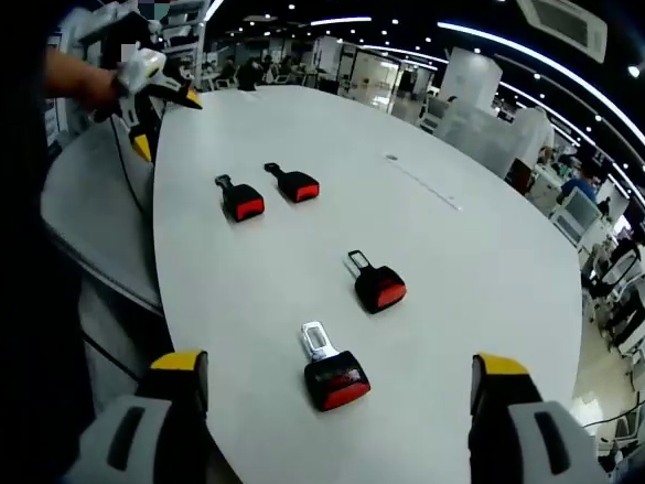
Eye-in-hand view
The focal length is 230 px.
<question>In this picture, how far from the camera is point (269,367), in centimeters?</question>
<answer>19.8</answer>
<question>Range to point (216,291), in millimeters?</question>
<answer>250</answer>
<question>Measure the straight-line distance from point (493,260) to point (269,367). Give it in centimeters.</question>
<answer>43.0</answer>
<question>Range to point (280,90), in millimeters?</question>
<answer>1429</answer>
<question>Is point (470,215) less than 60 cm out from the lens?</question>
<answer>Yes.</answer>
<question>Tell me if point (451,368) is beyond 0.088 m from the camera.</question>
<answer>Yes.</answer>
